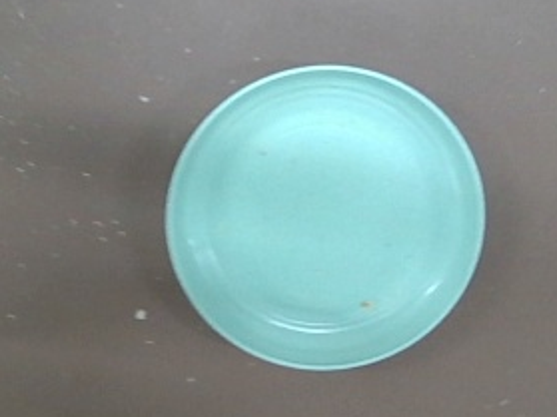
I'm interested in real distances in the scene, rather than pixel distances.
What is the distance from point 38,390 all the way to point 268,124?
0.247 meters

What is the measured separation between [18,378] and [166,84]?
0.231 m

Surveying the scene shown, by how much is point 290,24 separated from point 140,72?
99mm

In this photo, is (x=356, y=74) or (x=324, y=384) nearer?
(x=356, y=74)

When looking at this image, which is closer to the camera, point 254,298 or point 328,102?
point 328,102

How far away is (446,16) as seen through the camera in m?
0.480

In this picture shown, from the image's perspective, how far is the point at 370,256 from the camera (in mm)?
513

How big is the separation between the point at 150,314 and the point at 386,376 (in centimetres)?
16.7

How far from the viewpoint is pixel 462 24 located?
1.579 ft

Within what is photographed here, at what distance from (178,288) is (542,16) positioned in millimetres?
292

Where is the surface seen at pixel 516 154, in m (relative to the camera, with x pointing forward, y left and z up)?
(0.502, -0.153, 0.035)

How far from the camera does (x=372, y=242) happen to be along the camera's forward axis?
51.0 centimetres

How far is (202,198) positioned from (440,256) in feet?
0.521

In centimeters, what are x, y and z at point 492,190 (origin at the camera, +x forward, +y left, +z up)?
(50.8, -13.9, 1.2)

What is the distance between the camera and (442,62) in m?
0.487

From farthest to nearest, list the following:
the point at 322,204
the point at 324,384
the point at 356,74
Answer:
the point at 324,384 > the point at 322,204 > the point at 356,74

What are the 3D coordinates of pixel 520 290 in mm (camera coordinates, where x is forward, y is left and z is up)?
(525, -162, -55)

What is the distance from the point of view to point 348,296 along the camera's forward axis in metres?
0.520

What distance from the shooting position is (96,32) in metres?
0.479

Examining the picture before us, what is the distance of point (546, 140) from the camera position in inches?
19.69

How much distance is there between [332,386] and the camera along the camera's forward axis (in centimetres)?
54.1

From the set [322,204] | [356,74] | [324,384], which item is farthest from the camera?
[324,384]

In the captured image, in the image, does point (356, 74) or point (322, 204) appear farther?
point (322, 204)
